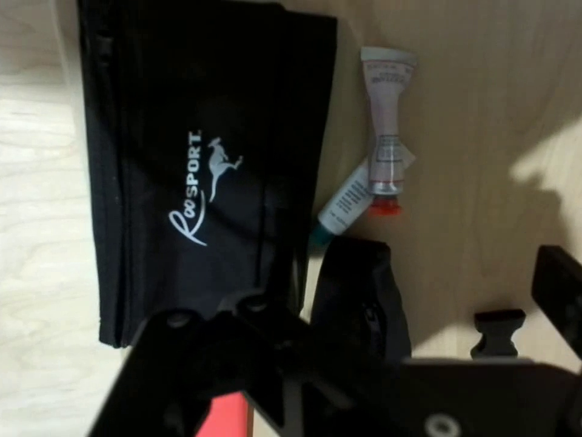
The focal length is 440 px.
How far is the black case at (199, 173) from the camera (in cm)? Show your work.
True span ≈ 10.7 cm
Edge pixels: (90, 173), (316, 173)
Span in the image = 316 − 90 = 226 px
Depth = focal length × true span ÷ span in the image = 440 × 10.7 ÷ 226 = 20.8 cm
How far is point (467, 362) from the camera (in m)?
0.10
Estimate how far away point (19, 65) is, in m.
0.25
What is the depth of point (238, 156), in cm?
21.6
